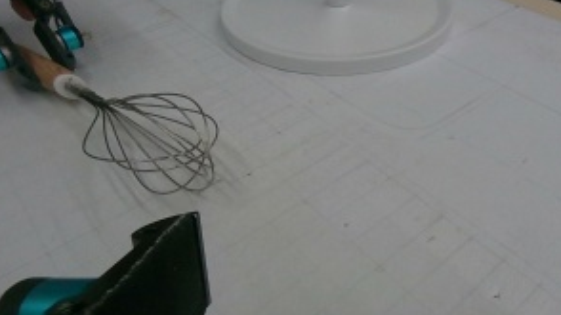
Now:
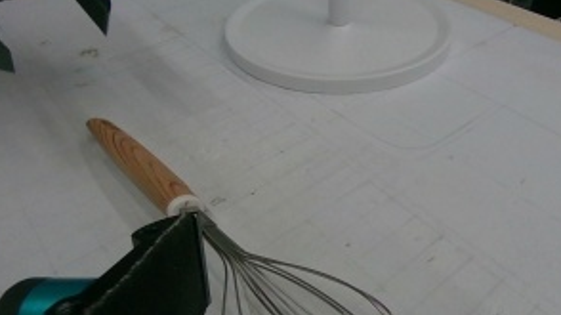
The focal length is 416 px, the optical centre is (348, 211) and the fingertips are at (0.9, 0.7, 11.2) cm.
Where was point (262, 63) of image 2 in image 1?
[259, 45]
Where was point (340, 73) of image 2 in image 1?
[338, 54]
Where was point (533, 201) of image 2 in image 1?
[535, 181]
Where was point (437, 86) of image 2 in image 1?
[438, 68]
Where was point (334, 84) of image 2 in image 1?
[332, 65]
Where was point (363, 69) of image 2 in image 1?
[362, 50]
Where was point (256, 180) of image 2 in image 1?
[252, 161]
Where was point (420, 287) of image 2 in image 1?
[420, 266]
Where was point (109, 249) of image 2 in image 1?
[103, 231]
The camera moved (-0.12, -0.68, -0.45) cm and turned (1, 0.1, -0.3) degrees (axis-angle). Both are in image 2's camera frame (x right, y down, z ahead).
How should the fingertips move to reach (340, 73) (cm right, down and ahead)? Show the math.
Same point in image 1: (338, 54)
Lens distortion: small
Without the rotation = (338, 54) rotated by (-1, -0.1, 0.3) degrees = (338, 62)
Parallax in y = 62 − 73 = -11 px
Pixels from centre = 62 − 211 = -149 px
Depth = (focal length × move down − pixels from centre × move ahead) ÷ parallax = (416 × (-0.68) − (-149) × (-0.45)) ÷ (-11) = (-282.88 − 67.05) ÷ (-11) = -349.93 ÷ (-11) = 31.8 cm
Right of the camera = (x − centre x) × depth ÷ focal length = (340 − 348) × 31.8 ÷ 416 = -0.6 cm
Down from the camera = (y − centre y) × depth ÷ focal length = (73 − 211) × 31.8 ÷ 416 = -10.5 cm
Offset = (right, down, depth) − fingertips = (-0.6, -10.5, 31.8) − (0.9, 0.7, 11.2) = (-1.5, -11.2, 20.6) cm
Between the fingers? no
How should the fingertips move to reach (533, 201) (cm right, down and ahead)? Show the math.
Same point in image 1: (535, 181)
Lens distortion: small
Without the rotation = (535, 181) rotated by (-1, -0.1, 0.3) degrees = (534, 189)
Parallax in y = 189 − 201 = -12 px
Pixels from centre = 189 − 211 = -22 px
Depth = (focal length × move down − pixels from centre × move ahead) ÷ parallax = (416 × (-0.68) − (-22) × (-0.45)) ÷ (-12) = (-282.88 − 9.9) ÷ (-12) = -292.78 ÷ (-12) = 24.4 cm
Right of the camera = (x − centre x) × depth ÷ focal length = (533 − 348) × 24.4 ÷ 416 = 10.9 cm
Down from the camera = (y − centre y) × depth ÷ focal length = (201 − 211) × 24.4 ÷ 416 = -0.6 cm
Offset = (right, down, depth) − fingertips = (10.9, -0.6, 24.4) − (0.9, 0.7, 11.2) = (10.0, -1.3, 13.2) cm
Between the fingers? no
